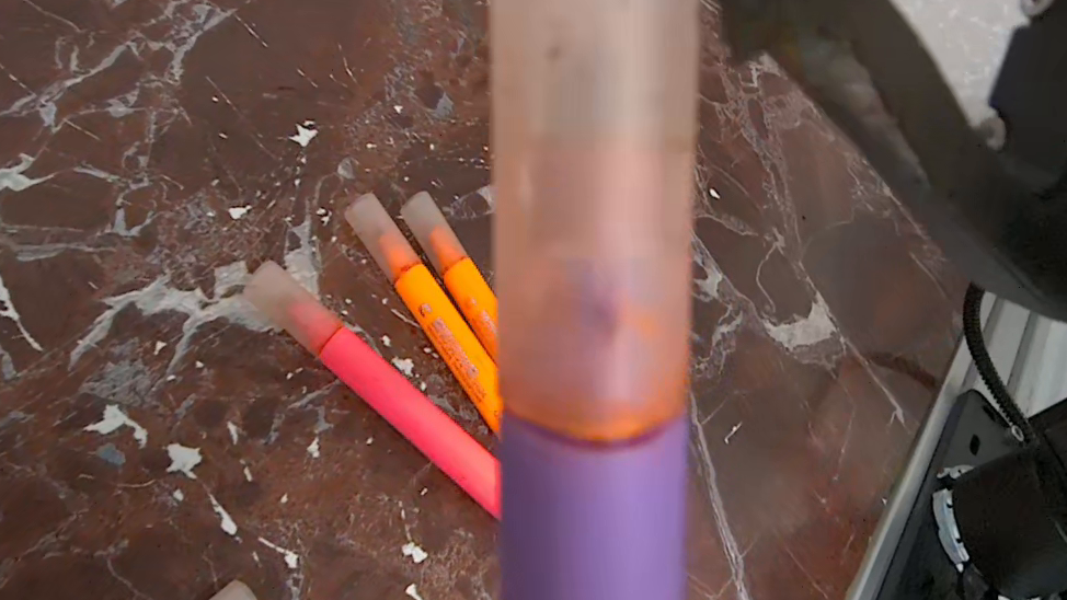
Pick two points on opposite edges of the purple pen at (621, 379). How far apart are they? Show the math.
Real size ≈ 1.3 cm
Opposite edges: (502, 379), (687, 379)
Size in pixels = 687 - 502 = 185 px
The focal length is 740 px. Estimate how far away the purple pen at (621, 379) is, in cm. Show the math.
Depth = focal length · real size / size in pixels = 740 · 1.3 / 185 = 5.2 cm
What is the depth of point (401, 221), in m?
0.329
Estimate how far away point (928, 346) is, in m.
0.486
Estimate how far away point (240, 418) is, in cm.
25.4
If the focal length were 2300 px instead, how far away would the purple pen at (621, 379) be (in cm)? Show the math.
Depth = focal length · real size / size in pixels = 2300 · 1.3 / 185 = 16.2 cm
